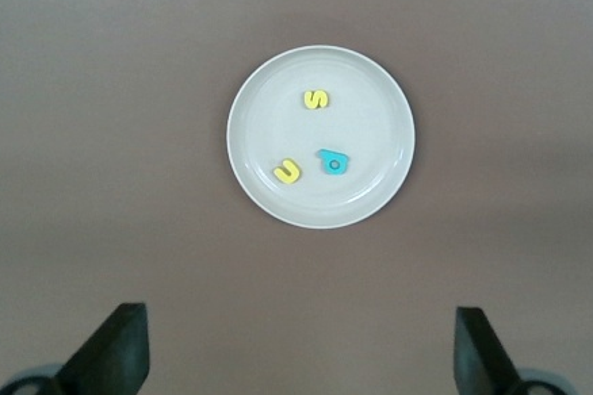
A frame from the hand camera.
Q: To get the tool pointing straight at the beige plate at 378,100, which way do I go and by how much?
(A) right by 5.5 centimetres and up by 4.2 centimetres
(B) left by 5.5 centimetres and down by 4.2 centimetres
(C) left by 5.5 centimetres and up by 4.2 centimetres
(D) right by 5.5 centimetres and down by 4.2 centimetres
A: (A)
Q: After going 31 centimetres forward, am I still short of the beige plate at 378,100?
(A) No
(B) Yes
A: (B)
